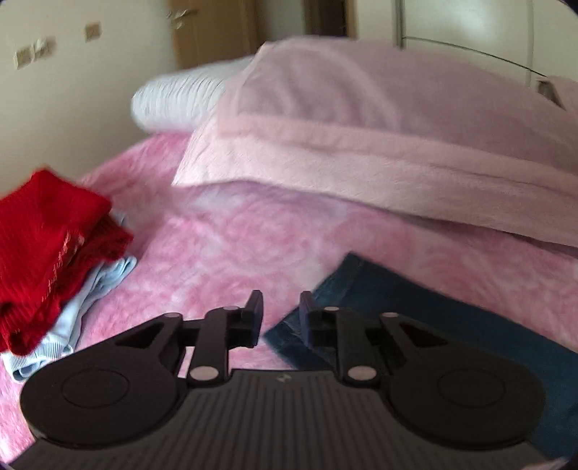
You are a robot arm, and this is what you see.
**Question:** What's the camera depth reading for the light blue garment at x=97, y=289?
**Answer:** 0.240 m

**Question:** Could you work out the distance between the surface at x=470, y=123 and the light blue garment at x=97, y=289?
**Answer:** 0.430 m

**Question:** What distance separates the surface at x=93, y=306 from the camera?
**Answer:** 0.232 m

